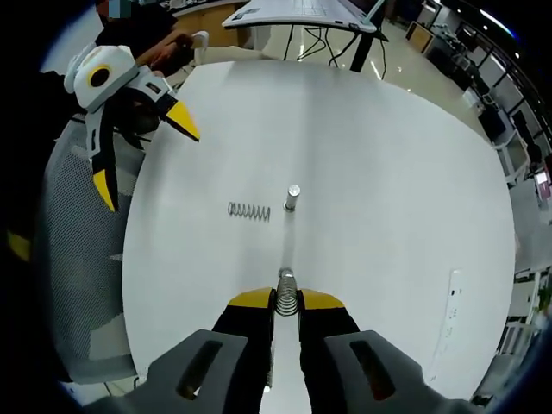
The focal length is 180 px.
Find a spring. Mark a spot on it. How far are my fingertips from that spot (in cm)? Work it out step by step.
Where the fingertips would meet: pixel (288, 294), depth ≈ 12.5 cm
Spring: pixel (236, 209), depth ≈ 23.0 cm
Forward = object depth - fingertip depth = 23.0 - 12.5 = 10.5 cm
Right of the fingertips ≈ -6.3 cm
Down from the fingertips ≈ -6.5 cm
Straight-line distance = √(forward² + right² + down²) = √(10.5² + (-6.3)² + (-6.5)²) = 13.9 cm
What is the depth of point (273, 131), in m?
0.261
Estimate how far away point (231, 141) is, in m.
0.255
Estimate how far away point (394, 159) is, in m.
0.261
